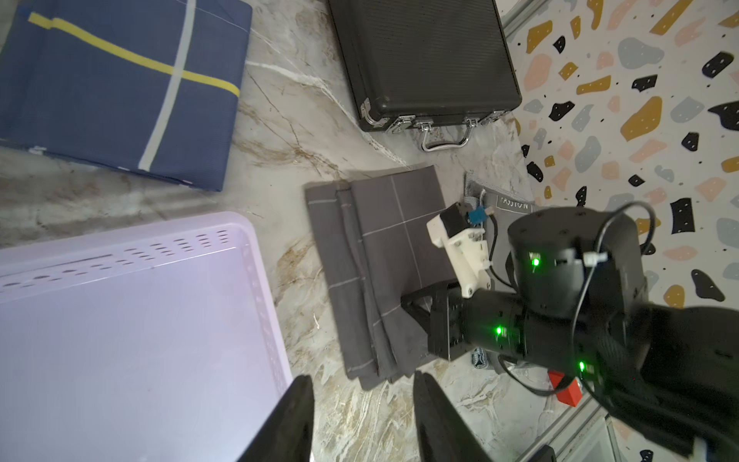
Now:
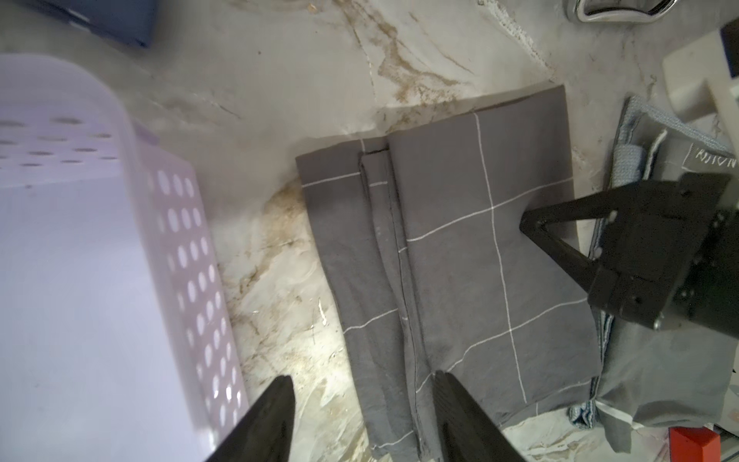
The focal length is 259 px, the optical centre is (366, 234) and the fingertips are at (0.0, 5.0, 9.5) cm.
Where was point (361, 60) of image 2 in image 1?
[321, 182]
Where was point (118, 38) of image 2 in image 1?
[203, 188]
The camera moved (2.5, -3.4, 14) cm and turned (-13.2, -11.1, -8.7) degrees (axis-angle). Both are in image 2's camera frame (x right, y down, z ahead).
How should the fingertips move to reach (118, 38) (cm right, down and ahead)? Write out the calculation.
In image 1: (203, 188)
Lens distortion: small
Corrected for the turn = (203, 188) rotated by (13.2, 11.1, 8.7) degrees = (269, 110)
Disparity in x = 269 − 118 = 151 px
Pixels from centre = 269 − 366 = -97 px
Depth = (focal length × move right − pixels from centre × move ahead) ÷ disparity = (259 × 2.5 − (-97) × 14) ÷ 151 = (647.5 − (-1358)) ÷ 151 = 2005.5 ÷ 151 = 13.3 cm
Right of the camera ≈ -12.8 cm
Down from the camera ≈ -9.5 cm
Offset = (right, down, depth) − fingertips = (-12.8, -9.5, 13.3) − (0.0, 5.0, 9.5) = (-12.8, -14.5, 3.8) cm
Is that point where the fingertips would close? no
